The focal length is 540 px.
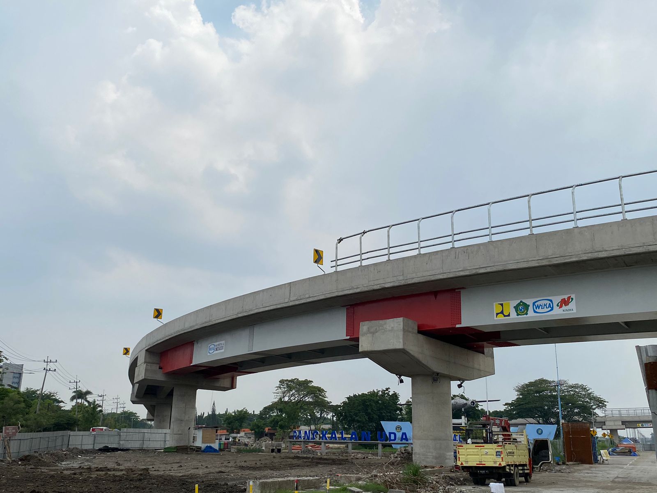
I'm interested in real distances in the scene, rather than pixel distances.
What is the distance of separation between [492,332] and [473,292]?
127 inches

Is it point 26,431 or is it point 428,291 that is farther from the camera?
point 26,431

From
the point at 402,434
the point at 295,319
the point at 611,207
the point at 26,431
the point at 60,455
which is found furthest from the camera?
the point at 26,431

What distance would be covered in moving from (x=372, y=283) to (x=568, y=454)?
1069 inches

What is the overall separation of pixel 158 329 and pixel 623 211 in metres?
30.6

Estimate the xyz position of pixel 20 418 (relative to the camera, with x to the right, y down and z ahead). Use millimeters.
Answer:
(-38127, 21340, 67188)

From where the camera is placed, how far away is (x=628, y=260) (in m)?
17.5

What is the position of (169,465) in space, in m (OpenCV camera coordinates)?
(-8.31, 11.44, 28.33)

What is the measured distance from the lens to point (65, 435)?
46.3 m

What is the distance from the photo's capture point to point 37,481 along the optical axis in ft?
62.4

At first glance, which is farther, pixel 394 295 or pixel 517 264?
pixel 394 295

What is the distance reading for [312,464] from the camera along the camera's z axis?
30.3m

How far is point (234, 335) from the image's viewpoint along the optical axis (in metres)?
31.0

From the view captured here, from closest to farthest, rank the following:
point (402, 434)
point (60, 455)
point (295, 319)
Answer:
point (295, 319)
point (60, 455)
point (402, 434)

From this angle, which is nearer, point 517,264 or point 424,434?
point 517,264

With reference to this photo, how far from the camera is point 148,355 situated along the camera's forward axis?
41062mm

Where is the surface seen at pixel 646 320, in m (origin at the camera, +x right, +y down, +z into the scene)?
(11.82, 2.74, 20.12)

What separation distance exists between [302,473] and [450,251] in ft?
36.3

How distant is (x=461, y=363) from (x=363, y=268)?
6.94 metres

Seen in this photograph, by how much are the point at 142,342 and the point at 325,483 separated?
2939 centimetres

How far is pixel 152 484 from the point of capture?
18094 mm

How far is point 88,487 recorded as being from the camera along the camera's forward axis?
677 inches

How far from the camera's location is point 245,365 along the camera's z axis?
38750 mm
